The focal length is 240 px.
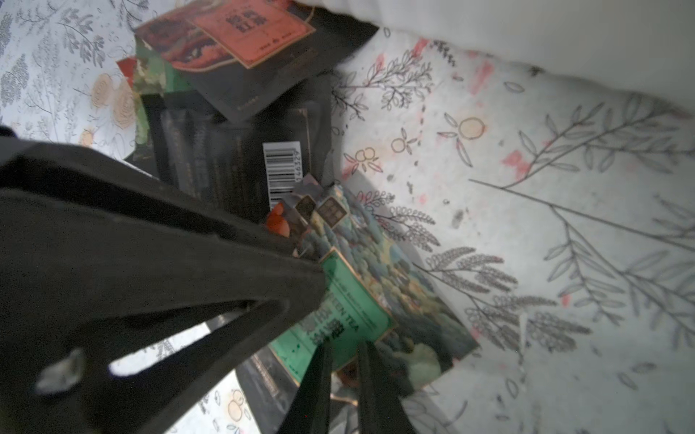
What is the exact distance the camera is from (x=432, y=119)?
3.87 inches

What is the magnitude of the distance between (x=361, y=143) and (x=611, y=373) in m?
0.109

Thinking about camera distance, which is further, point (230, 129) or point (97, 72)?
point (97, 72)

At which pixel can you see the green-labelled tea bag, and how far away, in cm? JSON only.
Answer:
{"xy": [349, 301], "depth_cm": 9.8}

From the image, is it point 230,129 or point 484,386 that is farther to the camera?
point 230,129

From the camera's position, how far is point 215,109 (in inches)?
4.28

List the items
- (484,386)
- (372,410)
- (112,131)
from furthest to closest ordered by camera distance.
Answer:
1. (112,131)
2. (484,386)
3. (372,410)

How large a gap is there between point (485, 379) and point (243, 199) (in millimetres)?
114

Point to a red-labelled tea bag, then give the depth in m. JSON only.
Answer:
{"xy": [255, 33], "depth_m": 0.111}

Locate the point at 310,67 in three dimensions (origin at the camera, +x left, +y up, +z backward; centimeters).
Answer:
(1.4, 6.0, -10.4)

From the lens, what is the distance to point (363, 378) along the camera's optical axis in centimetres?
7.5

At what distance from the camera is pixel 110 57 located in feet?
0.640

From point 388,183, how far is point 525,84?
5.8 centimetres

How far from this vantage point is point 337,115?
0.114 m

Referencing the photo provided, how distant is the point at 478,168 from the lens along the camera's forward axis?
9.1 centimetres

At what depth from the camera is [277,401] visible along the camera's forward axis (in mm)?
105

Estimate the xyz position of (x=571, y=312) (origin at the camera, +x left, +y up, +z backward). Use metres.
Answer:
(-0.072, -0.028, -0.077)

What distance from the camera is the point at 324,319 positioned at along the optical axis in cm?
10.0
